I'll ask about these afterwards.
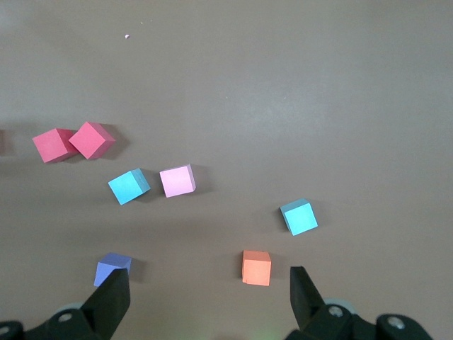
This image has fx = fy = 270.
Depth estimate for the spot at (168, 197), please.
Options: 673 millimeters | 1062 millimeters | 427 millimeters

673 millimeters

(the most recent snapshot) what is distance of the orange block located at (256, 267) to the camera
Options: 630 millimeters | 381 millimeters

630 millimeters

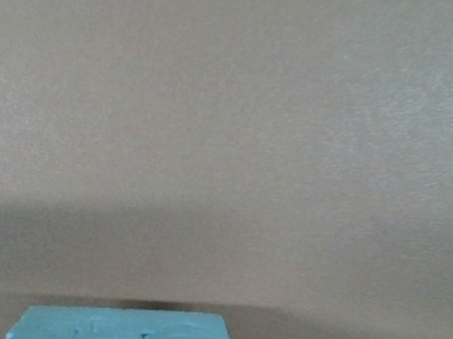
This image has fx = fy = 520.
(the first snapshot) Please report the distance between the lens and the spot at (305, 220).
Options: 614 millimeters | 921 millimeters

614 millimeters

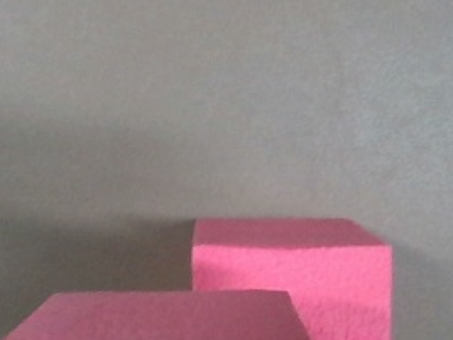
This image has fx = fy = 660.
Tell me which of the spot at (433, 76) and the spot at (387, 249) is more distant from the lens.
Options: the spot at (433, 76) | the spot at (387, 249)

the spot at (433, 76)

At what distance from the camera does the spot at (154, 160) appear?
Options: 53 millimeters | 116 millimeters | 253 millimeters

253 millimeters

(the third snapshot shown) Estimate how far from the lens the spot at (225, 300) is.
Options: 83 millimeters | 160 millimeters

160 millimeters

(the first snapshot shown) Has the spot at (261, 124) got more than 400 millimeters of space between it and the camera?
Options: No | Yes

Yes

